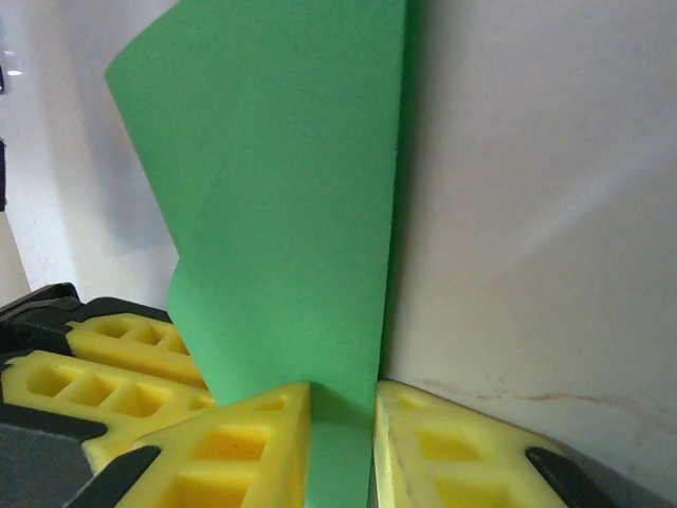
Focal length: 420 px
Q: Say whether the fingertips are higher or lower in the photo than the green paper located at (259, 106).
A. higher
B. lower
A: B
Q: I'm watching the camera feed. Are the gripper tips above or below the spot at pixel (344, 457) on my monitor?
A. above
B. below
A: A
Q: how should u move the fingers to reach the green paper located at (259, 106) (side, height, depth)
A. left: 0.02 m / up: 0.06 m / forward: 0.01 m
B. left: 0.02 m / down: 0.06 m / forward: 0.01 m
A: A
